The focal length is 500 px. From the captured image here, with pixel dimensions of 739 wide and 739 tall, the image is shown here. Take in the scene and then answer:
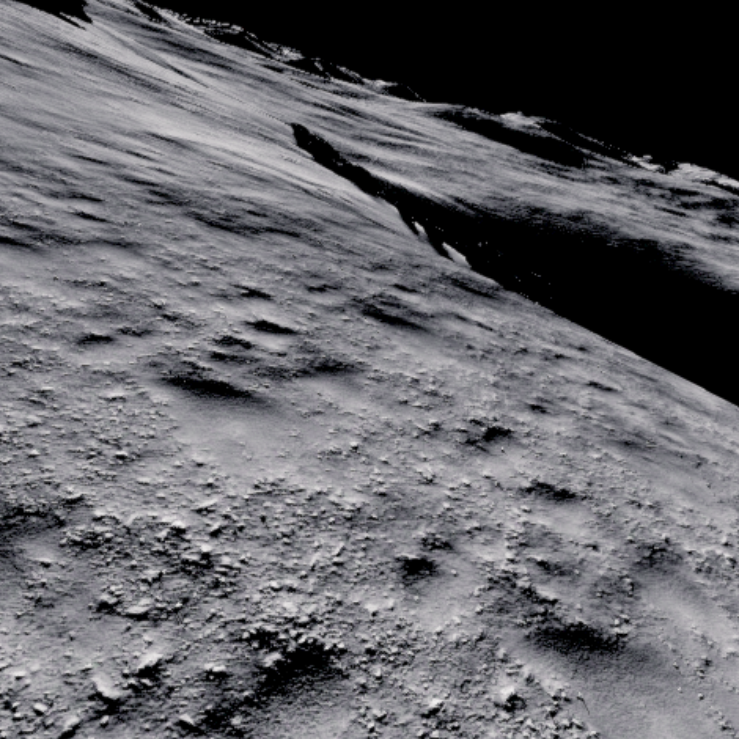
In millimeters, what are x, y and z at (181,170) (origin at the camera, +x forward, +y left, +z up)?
(13241, 4882, 5063)

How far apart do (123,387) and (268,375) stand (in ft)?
5.31

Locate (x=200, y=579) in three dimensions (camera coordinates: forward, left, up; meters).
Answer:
(3.25, 1.16, -1.44)

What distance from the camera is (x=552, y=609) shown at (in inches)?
160

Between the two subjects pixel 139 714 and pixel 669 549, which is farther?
pixel 669 549

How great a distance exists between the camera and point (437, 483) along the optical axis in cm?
507

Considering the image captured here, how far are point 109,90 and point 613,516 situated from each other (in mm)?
23624

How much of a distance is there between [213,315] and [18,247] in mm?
2748

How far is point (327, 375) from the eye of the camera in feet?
20.7

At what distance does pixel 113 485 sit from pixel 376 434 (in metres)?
2.71

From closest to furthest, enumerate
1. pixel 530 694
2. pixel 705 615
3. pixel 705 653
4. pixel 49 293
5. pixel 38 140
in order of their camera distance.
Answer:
pixel 530 694 < pixel 705 653 < pixel 705 615 < pixel 49 293 < pixel 38 140

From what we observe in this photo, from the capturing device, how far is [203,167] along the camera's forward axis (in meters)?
14.4

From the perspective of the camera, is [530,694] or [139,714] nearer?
[139,714]

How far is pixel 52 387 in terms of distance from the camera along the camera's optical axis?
446cm

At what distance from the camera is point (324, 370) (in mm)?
6394

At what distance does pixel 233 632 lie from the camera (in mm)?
3003

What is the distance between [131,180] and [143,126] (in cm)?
706

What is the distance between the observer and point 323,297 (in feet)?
28.1

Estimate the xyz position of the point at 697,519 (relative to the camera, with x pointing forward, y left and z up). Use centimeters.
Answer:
(612, -390, -182)

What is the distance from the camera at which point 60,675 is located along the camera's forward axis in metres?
2.48

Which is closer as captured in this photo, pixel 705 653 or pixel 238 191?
pixel 705 653

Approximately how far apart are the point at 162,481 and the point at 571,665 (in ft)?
11.3

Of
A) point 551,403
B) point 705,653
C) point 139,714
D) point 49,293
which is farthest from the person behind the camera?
point 551,403
